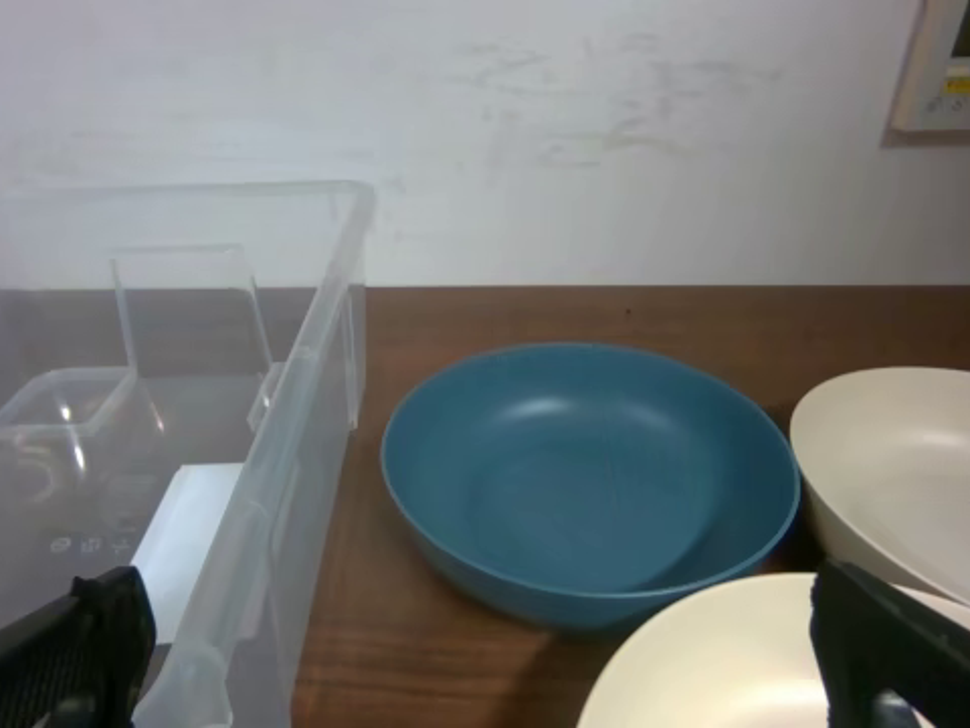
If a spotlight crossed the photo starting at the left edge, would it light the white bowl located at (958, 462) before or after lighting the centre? After.
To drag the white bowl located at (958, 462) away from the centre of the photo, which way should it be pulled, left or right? Right.
